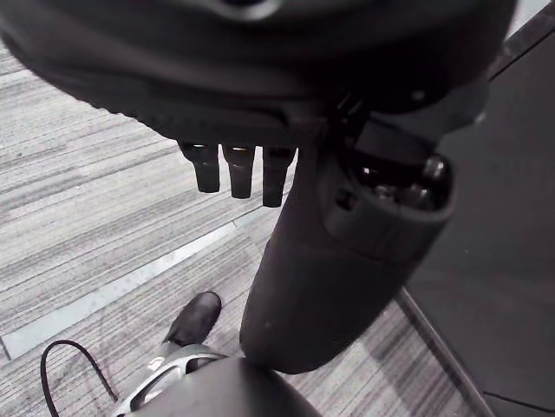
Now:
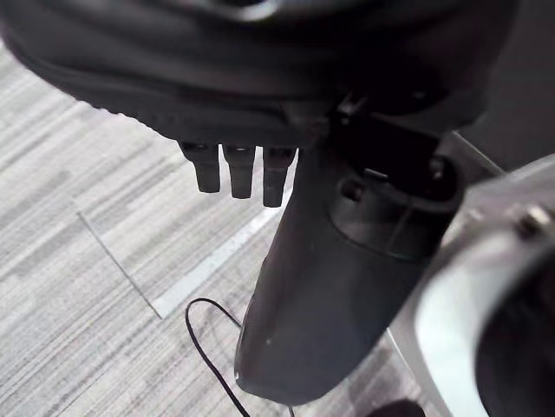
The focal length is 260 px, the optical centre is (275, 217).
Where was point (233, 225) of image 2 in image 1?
moved
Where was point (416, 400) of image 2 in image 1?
out of view
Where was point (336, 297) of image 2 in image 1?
[464, 342]
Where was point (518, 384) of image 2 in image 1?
out of view
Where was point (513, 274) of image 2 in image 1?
out of view
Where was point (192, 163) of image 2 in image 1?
moved
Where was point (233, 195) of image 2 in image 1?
moved
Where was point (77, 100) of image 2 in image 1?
on the gripper
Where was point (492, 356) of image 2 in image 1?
out of view
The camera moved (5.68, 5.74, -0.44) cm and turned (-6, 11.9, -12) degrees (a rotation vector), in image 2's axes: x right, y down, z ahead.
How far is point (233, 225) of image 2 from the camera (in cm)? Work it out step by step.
Match in image 1: it moved, so can't triangulate
Depth by eye ≈ 7.5 cm
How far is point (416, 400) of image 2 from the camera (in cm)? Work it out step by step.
Match in image 1: out of view, so can't triangulate
Depth by eye ≈ 48.7 cm
